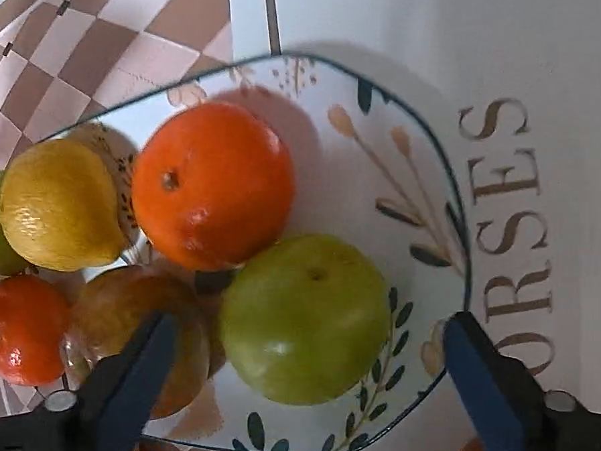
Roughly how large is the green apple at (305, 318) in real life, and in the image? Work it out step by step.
Physical size ≈ 4.5 cm
Opposite edges: (250, 261), (361, 377)
Apparent size = √((361 - 250)² + (377 - 261)²) = 161 px
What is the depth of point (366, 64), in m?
0.17
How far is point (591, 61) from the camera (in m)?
0.13
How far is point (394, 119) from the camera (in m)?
0.14
